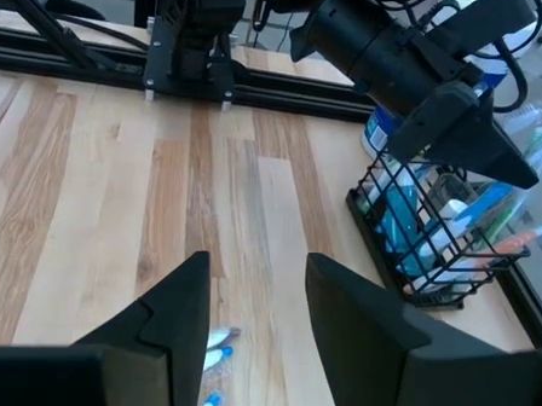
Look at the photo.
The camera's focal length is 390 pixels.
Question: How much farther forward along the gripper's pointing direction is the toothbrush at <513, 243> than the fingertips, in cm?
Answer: 20 centimetres

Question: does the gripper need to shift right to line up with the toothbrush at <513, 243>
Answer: Yes

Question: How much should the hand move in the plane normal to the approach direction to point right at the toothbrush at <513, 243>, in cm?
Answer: Right by 24 centimetres, down by 10 centimetres

